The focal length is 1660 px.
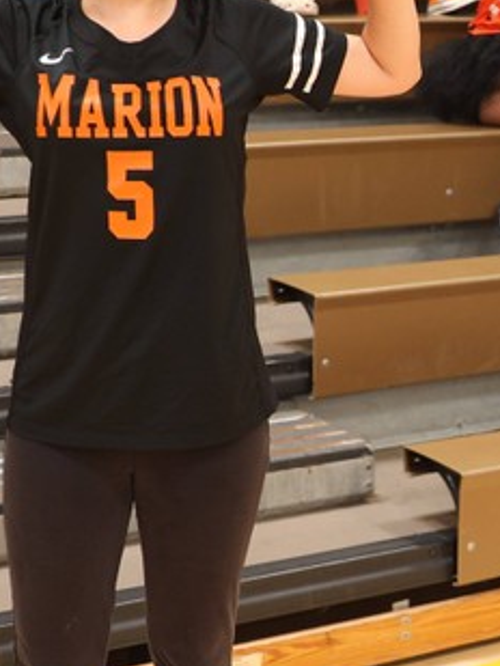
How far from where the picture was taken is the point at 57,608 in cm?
164

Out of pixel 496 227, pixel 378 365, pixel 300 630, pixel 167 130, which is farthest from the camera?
pixel 496 227

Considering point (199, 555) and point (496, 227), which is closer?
point (199, 555)

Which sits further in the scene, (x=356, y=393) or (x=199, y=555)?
(x=356, y=393)

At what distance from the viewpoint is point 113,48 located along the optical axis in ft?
5.10

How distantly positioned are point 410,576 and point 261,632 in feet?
0.90

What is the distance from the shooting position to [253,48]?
5.30 feet

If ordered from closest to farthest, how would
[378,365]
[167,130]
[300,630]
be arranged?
1. [167,130]
2. [300,630]
3. [378,365]

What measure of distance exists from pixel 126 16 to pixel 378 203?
6.52 feet

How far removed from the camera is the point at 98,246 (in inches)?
61.1

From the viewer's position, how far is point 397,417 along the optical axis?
3225mm

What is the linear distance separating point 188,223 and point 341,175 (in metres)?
1.91

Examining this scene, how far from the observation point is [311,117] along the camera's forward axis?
3.88 meters

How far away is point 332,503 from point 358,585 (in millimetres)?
278

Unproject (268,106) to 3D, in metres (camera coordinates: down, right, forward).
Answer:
(-0.51, 0.04, 3.77)

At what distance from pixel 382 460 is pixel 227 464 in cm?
154

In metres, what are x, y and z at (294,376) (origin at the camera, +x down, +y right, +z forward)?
(0.08, 0.08, 3.05)

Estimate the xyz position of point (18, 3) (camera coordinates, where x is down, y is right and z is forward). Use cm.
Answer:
(-32, -22, 160)

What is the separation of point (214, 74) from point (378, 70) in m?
0.18

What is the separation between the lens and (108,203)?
1.54 meters

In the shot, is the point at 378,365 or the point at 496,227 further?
the point at 496,227

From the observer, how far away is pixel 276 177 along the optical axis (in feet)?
11.0

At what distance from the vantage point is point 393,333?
3.12 metres
